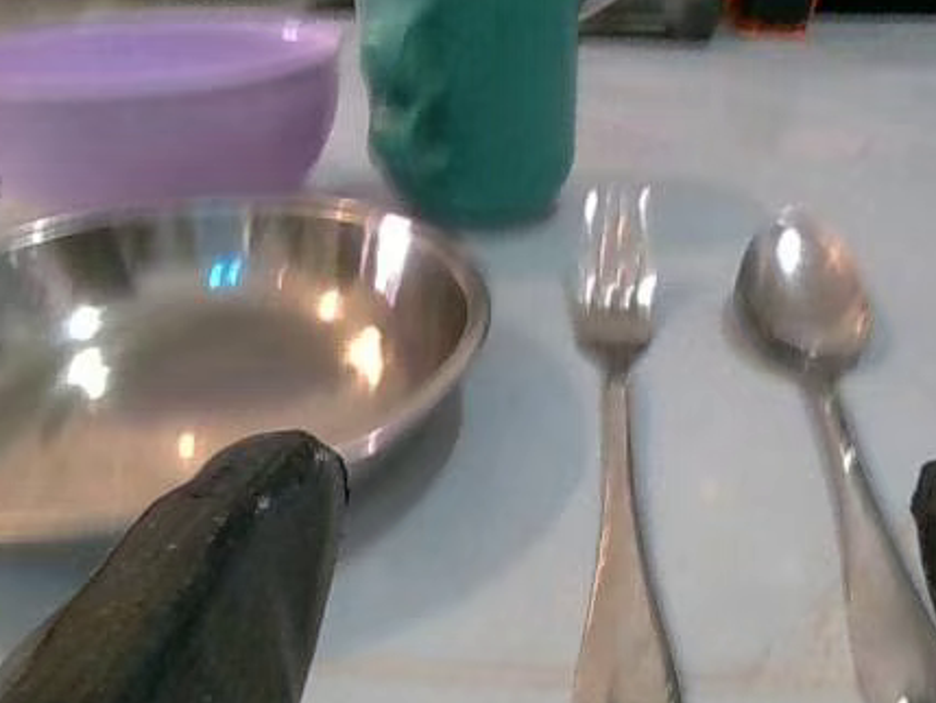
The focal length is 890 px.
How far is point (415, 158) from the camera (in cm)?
31.8
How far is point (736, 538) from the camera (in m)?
0.195
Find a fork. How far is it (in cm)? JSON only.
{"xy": [614, 466], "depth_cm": 21.7}
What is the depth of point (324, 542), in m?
0.093
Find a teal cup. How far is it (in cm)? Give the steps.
Location: (468, 73)
Edges: (365, 84), (577, 84)
Size in pixels = 577 - 365 = 212 px
Physical size ≈ 7.4 cm
Distance from the camera = focal length * physical size / size in pixels = 890 * 7.4 / 212 = 31.1 cm
